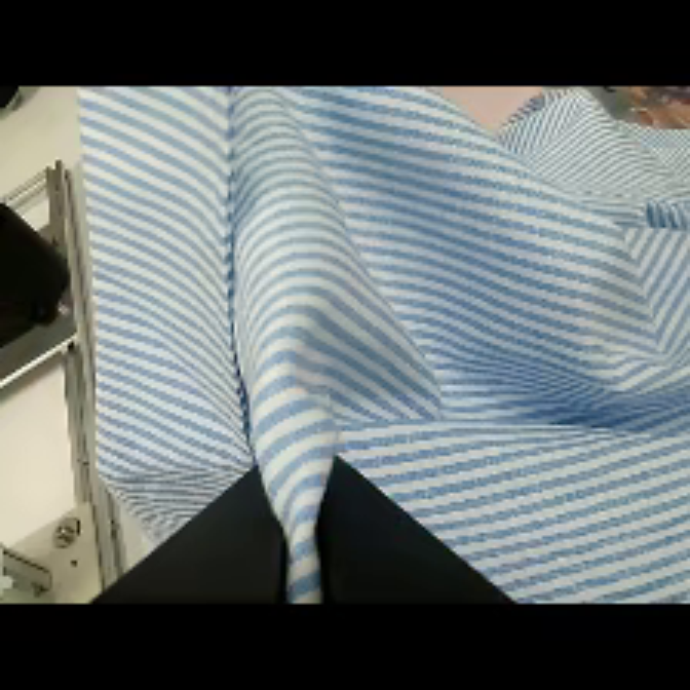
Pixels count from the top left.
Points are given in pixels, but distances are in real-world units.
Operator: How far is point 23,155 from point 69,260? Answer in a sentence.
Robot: My estimate is 26.1 centimetres.
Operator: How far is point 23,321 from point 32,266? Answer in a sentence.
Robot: My estimate is 4.9 centimetres.
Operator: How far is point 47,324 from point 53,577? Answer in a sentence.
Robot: My estimate is 24.2 centimetres.
